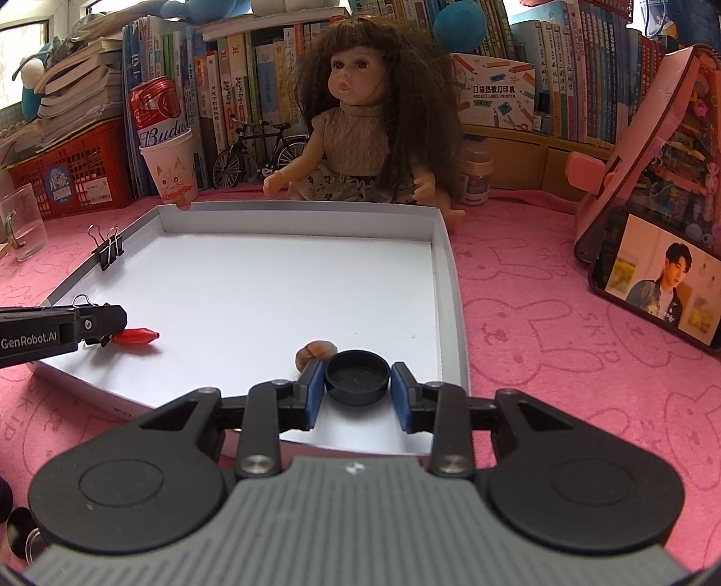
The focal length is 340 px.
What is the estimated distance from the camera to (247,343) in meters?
0.203

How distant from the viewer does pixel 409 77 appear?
0.897ft

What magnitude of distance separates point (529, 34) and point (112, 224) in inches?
25.55

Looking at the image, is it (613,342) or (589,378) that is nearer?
(589,378)

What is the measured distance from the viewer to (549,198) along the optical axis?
38.7 cm

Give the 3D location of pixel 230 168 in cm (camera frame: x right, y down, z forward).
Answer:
(-18.1, -17.2, 43.9)

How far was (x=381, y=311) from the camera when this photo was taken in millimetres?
227

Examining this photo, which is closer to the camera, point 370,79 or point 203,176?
point 370,79

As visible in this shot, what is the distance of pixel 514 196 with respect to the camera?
0.400 metres

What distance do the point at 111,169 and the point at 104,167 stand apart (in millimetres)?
17

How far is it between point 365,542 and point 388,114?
34.9 centimetres

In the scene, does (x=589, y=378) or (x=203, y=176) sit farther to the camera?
(x=203, y=176)

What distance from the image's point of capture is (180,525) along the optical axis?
0.037 m

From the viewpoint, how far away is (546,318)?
21.9cm

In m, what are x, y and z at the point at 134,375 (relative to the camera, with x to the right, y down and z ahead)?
(-0.142, 0.056, 0.175)

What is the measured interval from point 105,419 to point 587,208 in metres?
0.442

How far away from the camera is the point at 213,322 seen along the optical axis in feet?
0.714

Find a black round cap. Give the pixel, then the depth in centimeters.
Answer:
(357, 377), 15.8 centimeters
